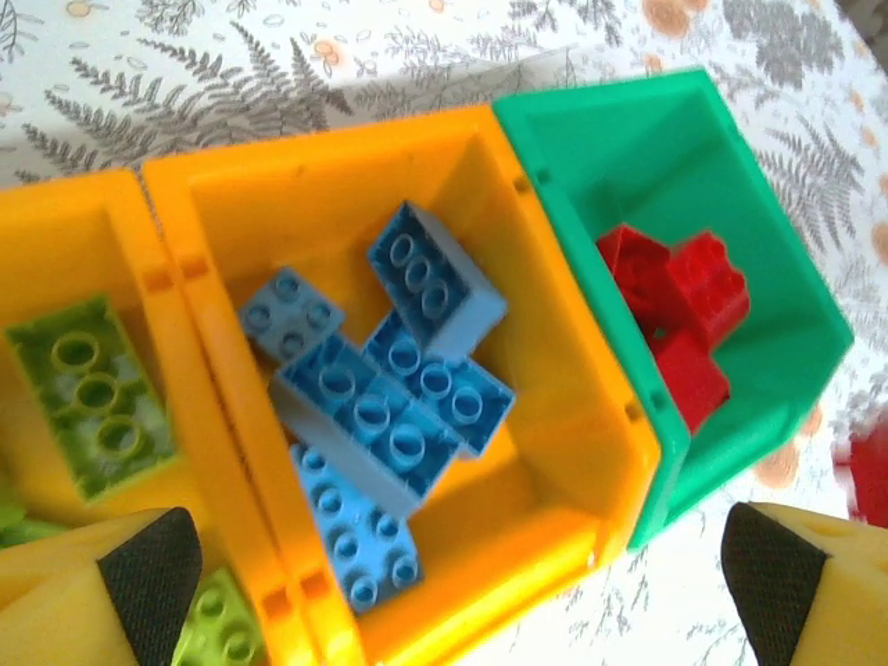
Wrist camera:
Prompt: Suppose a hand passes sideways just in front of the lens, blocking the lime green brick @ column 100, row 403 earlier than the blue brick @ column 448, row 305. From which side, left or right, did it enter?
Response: left

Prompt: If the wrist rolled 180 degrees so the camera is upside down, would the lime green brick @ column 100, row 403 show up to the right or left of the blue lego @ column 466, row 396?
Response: right

